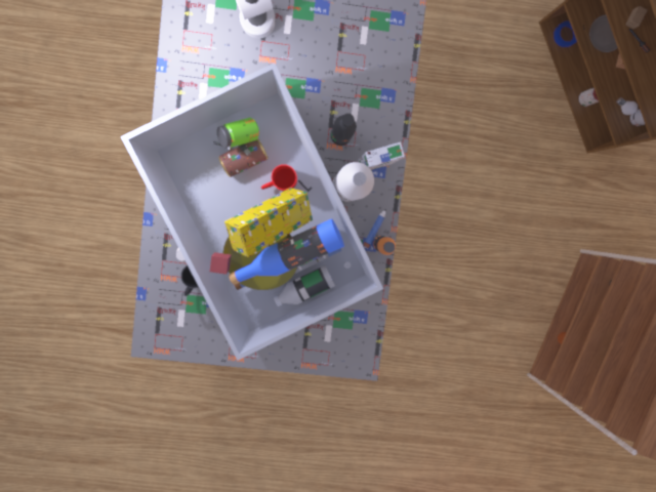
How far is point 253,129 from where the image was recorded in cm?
119.7

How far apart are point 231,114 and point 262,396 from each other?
142.2 cm

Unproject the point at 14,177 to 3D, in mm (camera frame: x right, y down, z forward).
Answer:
(-1410, -307, 2072)

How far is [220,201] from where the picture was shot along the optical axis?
1.315 meters

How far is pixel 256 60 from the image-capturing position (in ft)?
4.242

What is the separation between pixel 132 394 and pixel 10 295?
0.714 metres

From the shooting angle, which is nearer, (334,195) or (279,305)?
(334,195)

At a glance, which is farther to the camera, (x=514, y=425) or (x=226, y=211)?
(x=514, y=425)

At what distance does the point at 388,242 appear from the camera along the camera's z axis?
121.8 centimetres

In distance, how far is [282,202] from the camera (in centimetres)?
110.2

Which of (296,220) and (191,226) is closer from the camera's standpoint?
(296,220)

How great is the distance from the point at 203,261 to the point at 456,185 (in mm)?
1377

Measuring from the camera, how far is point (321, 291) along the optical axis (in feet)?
4.250

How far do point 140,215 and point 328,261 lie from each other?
3.831 feet

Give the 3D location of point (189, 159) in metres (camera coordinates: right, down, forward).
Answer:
(-0.393, -0.245, 1.302)

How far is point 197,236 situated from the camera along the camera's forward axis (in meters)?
1.278

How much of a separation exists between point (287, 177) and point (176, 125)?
327 millimetres

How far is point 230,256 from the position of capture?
3.897 ft

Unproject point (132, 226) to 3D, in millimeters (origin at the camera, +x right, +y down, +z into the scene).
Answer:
(-897, -92, 2113)

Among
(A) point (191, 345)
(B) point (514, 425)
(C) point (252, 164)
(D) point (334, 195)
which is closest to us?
(D) point (334, 195)

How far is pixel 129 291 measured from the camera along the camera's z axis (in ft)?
7.003

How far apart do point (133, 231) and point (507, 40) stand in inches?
76.29

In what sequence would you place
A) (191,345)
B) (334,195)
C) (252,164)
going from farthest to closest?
(191,345), (252,164), (334,195)
